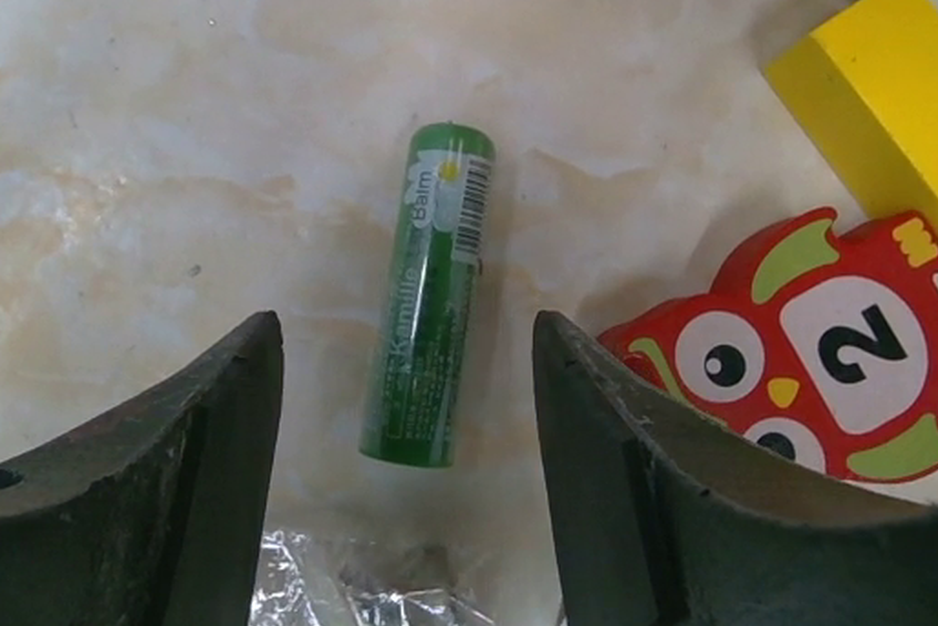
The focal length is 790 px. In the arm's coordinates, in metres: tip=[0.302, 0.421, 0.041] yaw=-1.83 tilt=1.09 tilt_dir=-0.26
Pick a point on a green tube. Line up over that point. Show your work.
Green tube: pixel (437, 258)
Going straight down, the gripper lands at: (408, 330)
Gap right in the picture ≈ 0.006 m
Gap up in the picture ≈ 0.014 m
Picture right, in the arm's axes = (cos(yaw), sin(yaw)) = (cos(-1.83), sin(-1.83)) = (-0.256, -0.967)
Picture up, in the arm's axes = (-sin(yaw), cos(yaw)) = (0.967, -0.256)
Move = gap right · picture right + gap up · picture up = 0.006 · (-0.256, -0.967) + 0.014 · (0.967, -0.256) = (0.012, -0.009) m
New position = tip + move = (0.302, 0.421) + (0.012, -0.009) = (0.314, 0.412) m
Length of the move = √(0.012² + (-0.009)²) = 0.015 m
Lined up before the move (within 0.02 m)? 0.015 < 0.02, so yes
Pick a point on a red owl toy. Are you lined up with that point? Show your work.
Red owl toy: pixel (823, 351)
Going straight down, the gripper lands at: (408, 330)
Gap right in the picture ≈ 0.081 m
Gap up in the picture ≈ -0.004 m
Picture right, in the arm's axes = (cos(yaw), sin(yaw)) = (cos(-1.83), sin(-1.83)) = (-0.256, -0.967)
Picture up, in the arm's axes = (-sin(yaw), cos(yaw)) = (0.967, -0.256)
Move = gap right · picture right + gap up · picture up = 0.081 · (-0.256, -0.967) + (-0.004) · (0.967, -0.256) = (-0.025, -0.077) m
New position = tip + move = (0.302, 0.421) + (-0.025, -0.077) = (0.277, 0.344) m
Length of the move = √((-0.025)² + (-0.077)²) = 0.081 m
Lined up (within 0.02 m)? 0.081 ≥ 0.02, so no
